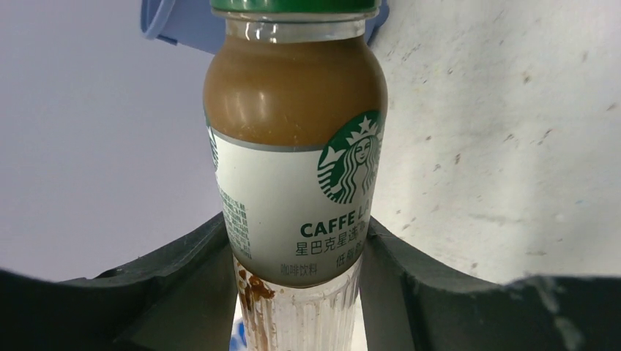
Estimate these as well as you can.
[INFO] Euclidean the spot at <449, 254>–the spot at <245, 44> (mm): 322
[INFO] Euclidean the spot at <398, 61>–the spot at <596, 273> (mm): 306
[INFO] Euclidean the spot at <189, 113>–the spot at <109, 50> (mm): 185
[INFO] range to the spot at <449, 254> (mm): 329
